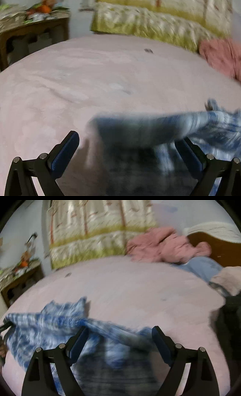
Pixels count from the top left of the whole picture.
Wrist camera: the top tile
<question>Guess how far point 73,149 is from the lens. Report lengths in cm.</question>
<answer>8.9 cm</answer>
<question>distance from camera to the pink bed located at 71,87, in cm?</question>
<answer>24.8 cm</answer>
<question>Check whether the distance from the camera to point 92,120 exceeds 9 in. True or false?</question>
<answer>false</answer>
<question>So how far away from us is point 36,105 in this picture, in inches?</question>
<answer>7.3 in</answer>
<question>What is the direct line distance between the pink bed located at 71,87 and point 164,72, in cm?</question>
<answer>30.3 cm</answer>
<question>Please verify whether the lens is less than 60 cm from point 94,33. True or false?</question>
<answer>false</answer>
